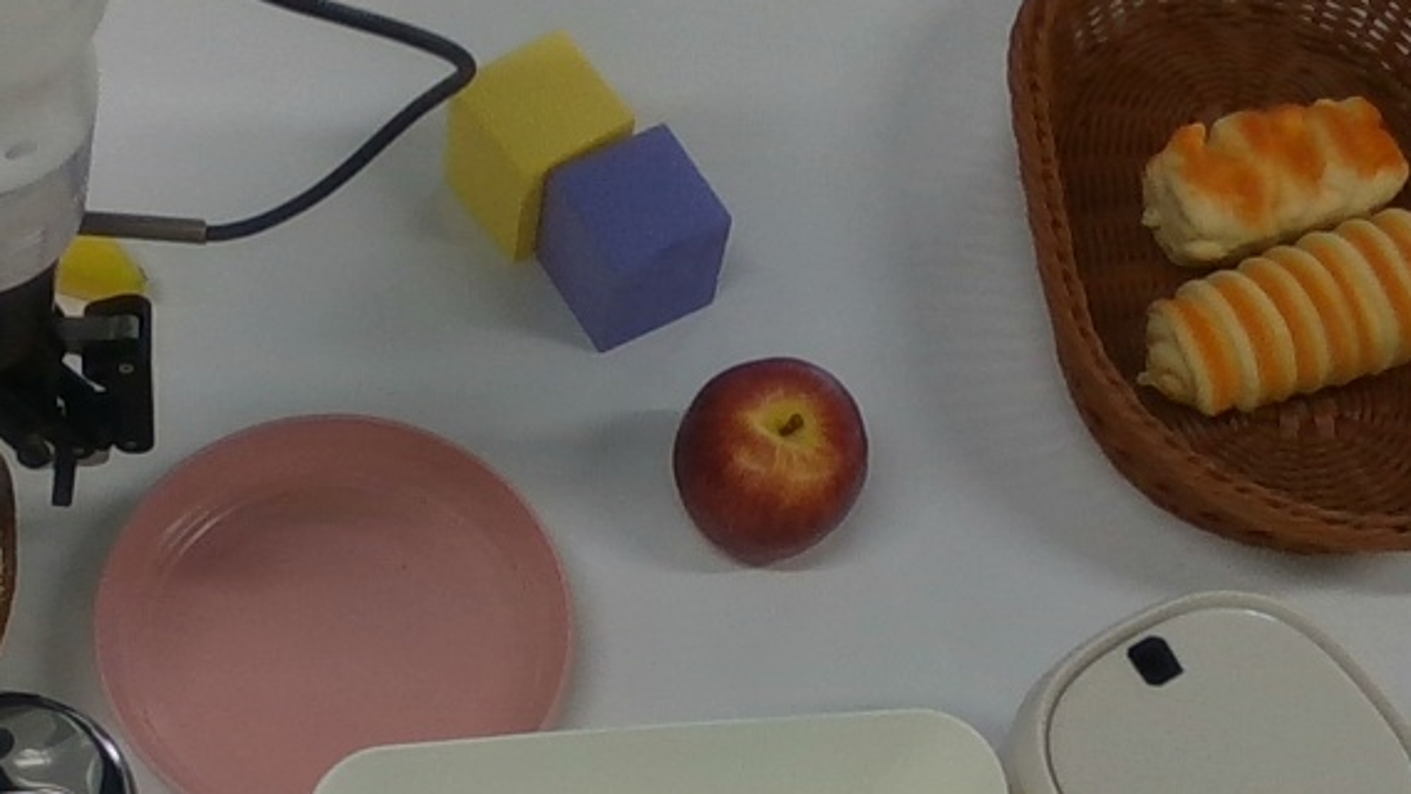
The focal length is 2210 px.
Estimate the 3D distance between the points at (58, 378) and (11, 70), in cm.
21.2
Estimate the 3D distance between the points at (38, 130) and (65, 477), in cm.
21.5
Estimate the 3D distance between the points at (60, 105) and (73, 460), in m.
0.214
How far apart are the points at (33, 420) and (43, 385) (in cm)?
1.5
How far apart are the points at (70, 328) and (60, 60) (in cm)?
16.8
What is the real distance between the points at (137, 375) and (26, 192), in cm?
13.1
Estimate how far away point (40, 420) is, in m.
0.759
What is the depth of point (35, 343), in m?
0.728
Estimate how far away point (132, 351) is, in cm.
74.0
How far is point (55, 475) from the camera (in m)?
0.804
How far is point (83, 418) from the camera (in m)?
0.784
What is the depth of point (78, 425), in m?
0.778
